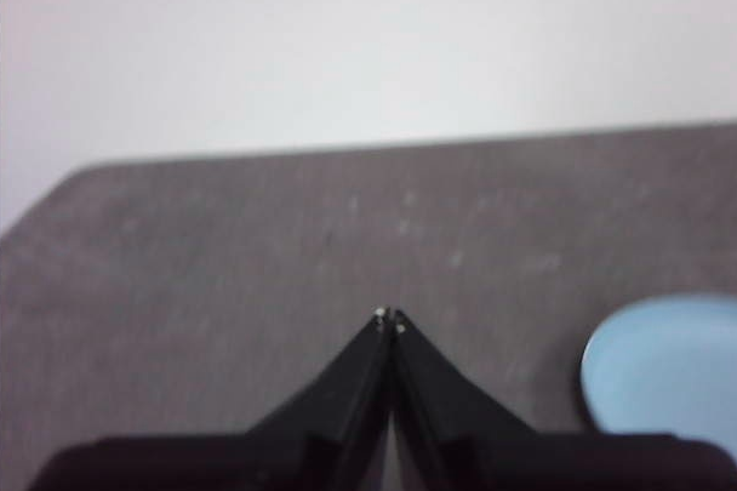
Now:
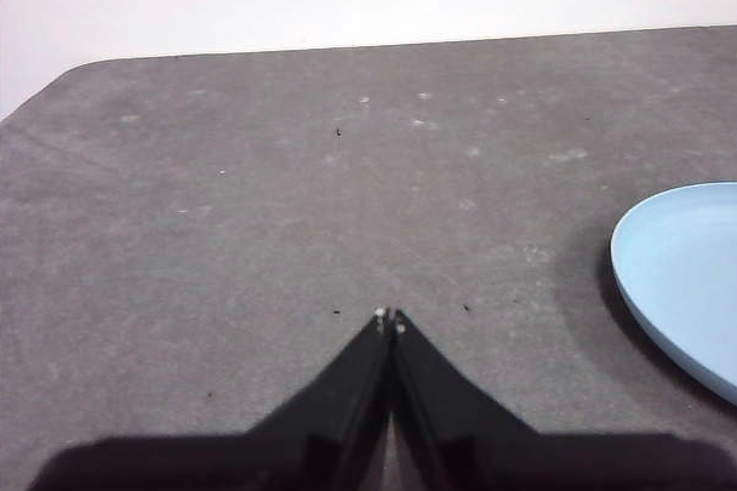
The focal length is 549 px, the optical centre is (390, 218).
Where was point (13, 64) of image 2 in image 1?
[19, 167]
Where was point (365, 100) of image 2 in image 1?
[353, 204]
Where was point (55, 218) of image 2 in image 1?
[60, 336]
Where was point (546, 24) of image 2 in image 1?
[521, 125]
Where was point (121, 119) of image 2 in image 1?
[123, 226]
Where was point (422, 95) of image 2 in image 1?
[407, 199]
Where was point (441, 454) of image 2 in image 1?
on the gripper
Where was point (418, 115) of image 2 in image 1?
[404, 221]
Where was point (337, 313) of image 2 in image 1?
hidden
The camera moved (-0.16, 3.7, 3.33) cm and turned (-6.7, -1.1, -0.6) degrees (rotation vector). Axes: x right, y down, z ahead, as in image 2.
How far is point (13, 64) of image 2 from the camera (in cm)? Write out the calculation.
Match in image 1: (19, 167)
Lens distortion: small
Without the rotation = (19, 167) rotated by (6.7, 1.1, 0.6) degrees = (28, 98)
Parallax in y = 98 - 64 = 34 px
Pixels from centre = 98 - 218 = -120 px
Depth = (focal length * move down - pixels from centre * move ahead) / parallax = (549 * 3.7 - (-120) * 3.33) / 34 = (2031.3 - (-399.6)) / 34 = 2430.9 / 34 = 71.5 cm
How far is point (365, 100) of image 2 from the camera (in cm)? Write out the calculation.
Match in image 1: (353, 204)
Lens distortion: small
Without the rotation = (353, 204) rotated by (6.7, 1.1, 0.6) degrees = (364, 139)
Parallax in y = 139 - 100 = 39 px
Pixels from centre = 139 - 218 = -79 px
Depth = (focal length * move down - pixels from centre * move ahead) / parallax = (549 * 3.7 - (-79) * 3.33) / 39 = (2031.3 - (-263.07)) / 39 = 2294.37 / 39 = 58.8 cm
